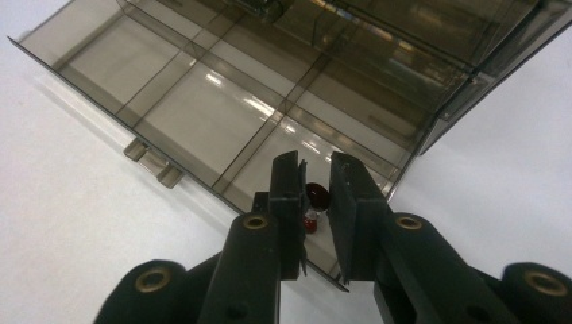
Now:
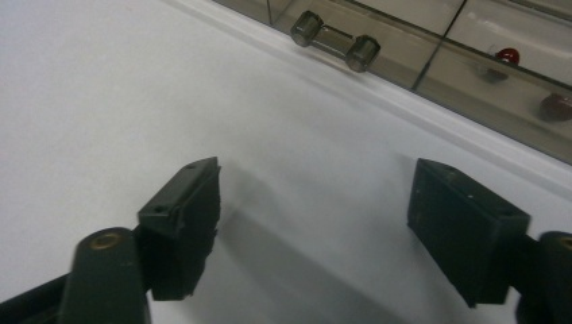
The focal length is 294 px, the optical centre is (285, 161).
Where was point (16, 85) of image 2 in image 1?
out of view
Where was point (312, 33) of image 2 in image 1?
[138, 154]
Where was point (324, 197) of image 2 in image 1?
hidden
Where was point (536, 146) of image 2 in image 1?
hidden
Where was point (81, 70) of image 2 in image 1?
out of view
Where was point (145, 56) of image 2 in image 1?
[26, 147]
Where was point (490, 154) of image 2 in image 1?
hidden
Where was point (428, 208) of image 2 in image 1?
on the gripper
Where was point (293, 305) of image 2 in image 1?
out of view
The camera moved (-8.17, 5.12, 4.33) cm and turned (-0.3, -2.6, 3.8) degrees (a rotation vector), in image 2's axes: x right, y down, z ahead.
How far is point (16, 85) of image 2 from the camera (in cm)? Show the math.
Match in image 1: out of view, so can't triangulate
Depth ≈ 13.9 cm
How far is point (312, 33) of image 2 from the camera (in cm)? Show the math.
Match in image 1: (138, 154)
Lens distortion: small
With the camera's turn undone = (138, 154) rotated by (0.3, 2.6, -3.8) degrees = (154, 162)
Shift in x = 154 - 312 = -158 px
Pixels from centre = 154 - 285 = -131 px
Depth = (focal length * move right - pixels from centre * move ahead) / shift = (294 * (-8.17) - (-131) * 4.33) / (-158) = (-2401.98 - (-567.23)) / (-158) = -1834.75 / (-158) = 11.6 cm
